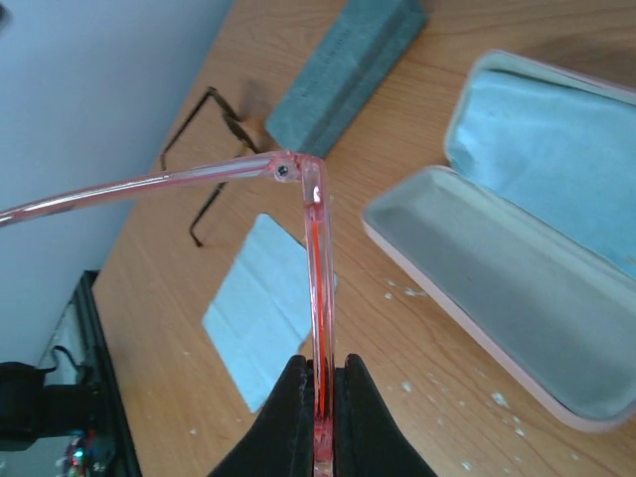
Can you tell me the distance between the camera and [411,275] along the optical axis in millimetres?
215

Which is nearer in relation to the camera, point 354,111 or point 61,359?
point 354,111

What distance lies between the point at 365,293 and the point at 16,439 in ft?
1.453

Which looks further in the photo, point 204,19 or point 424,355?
point 204,19

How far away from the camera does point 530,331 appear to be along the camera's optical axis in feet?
0.586

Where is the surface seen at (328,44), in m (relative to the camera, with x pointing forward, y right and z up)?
(0.340, 0.009, 0.169)

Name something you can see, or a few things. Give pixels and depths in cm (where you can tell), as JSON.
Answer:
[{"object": "pink-red sunglasses", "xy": [316, 248]}, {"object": "closed blue-grey case", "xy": [349, 70], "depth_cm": 31.5}, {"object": "pink case", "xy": [517, 298], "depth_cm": 19.5}, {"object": "black sunglasses", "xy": [236, 127], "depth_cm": 40.3}, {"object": "light-blue cloth", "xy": [556, 149], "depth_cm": 19.9}]

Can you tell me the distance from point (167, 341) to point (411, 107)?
372 millimetres

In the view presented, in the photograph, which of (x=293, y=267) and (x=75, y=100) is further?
(x=75, y=100)

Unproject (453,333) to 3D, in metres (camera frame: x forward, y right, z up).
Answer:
(0.232, 0.081, -0.058)

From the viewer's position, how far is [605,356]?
0.534ft

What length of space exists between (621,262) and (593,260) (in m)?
0.011

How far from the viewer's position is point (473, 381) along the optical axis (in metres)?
0.217

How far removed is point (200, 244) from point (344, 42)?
0.276 meters

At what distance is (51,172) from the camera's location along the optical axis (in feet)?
2.091

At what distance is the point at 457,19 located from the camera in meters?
0.295

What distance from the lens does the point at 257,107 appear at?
0.466 meters

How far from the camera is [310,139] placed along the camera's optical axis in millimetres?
336
